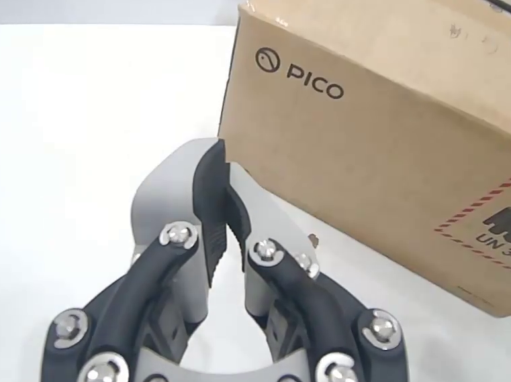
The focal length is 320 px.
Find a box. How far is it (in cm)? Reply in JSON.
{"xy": [452, 129], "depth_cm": 18.6}
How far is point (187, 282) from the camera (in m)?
0.083
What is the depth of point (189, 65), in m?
0.422
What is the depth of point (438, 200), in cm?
22.5
